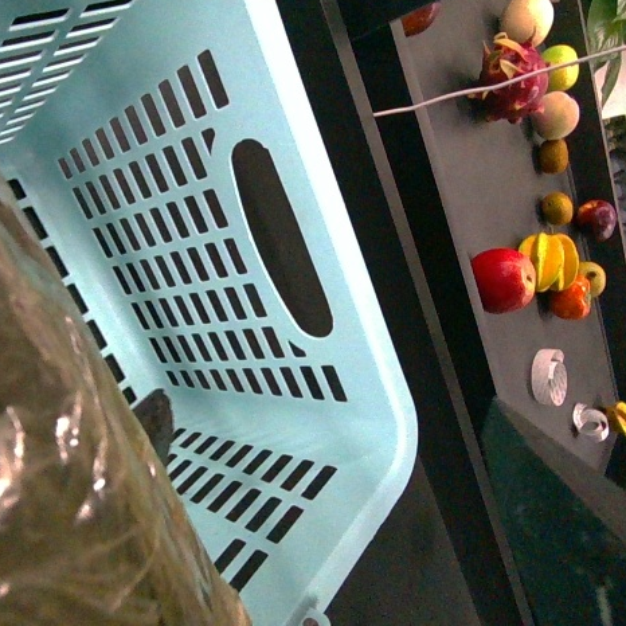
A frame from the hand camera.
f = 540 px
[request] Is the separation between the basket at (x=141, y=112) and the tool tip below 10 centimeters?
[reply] nope
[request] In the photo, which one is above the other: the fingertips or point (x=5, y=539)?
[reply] the fingertips
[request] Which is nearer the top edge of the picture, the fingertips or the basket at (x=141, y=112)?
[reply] the basket at (x=141, y=112)
